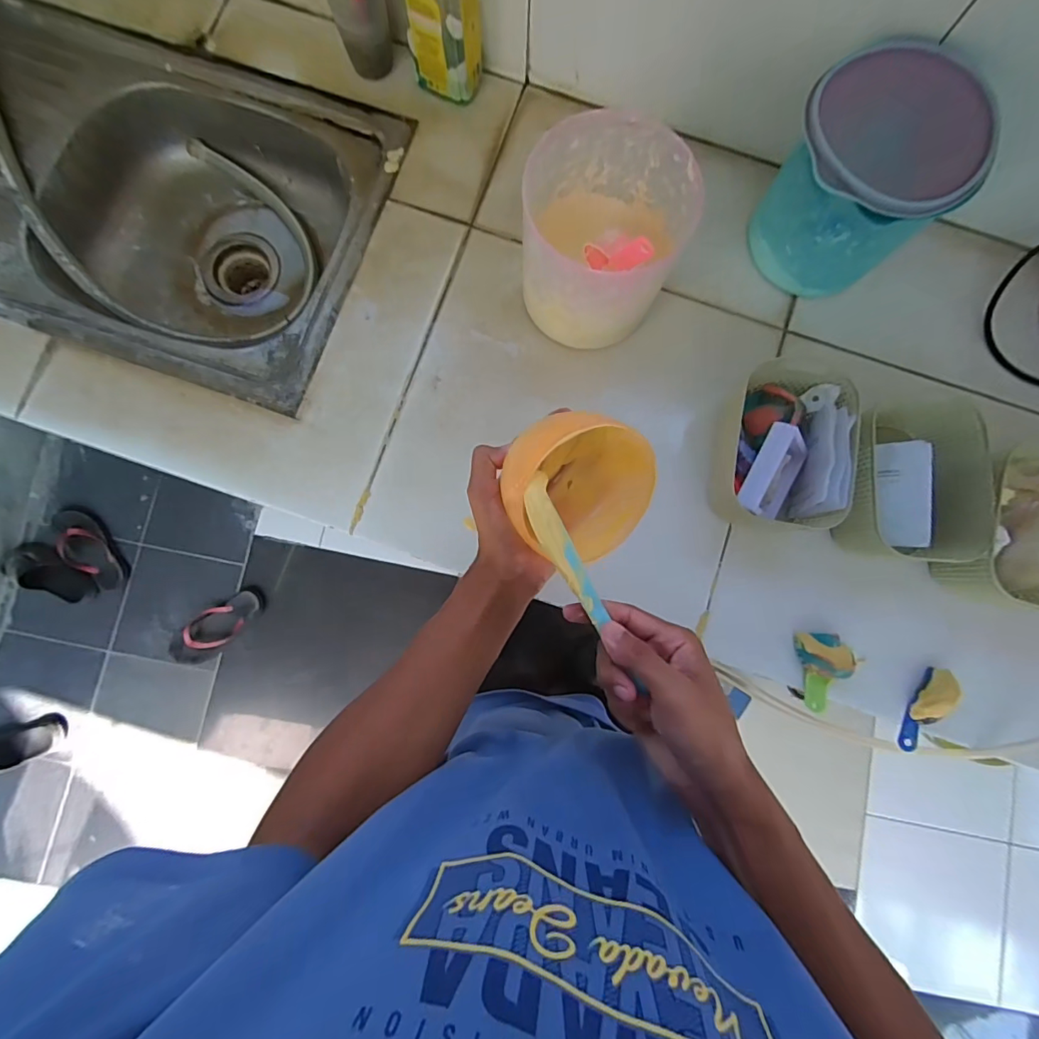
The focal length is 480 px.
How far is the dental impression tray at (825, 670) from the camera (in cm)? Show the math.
Endpoints: (821, 632), (821, 714)
Actual size ≈ 8.7 cm
Apparent size = 714 - 632 = 82 px
Distance = focal length · actual size / apparent size = 480 · 8.7 / 82 = 50.9 cm
